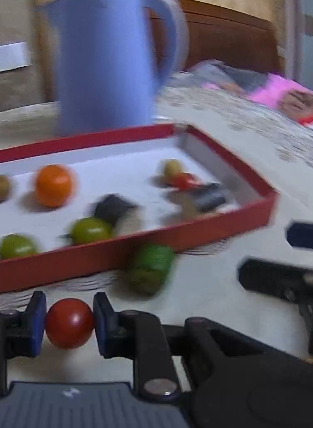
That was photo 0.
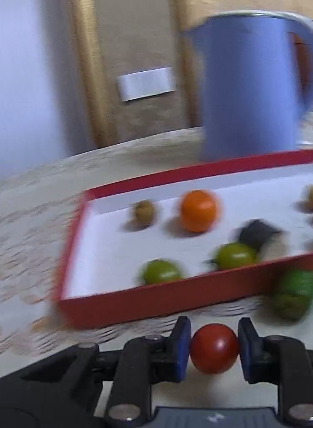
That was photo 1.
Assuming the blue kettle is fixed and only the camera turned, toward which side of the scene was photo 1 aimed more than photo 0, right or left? Left.
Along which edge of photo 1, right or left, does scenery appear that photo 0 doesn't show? Left.
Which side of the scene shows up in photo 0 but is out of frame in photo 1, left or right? Right.
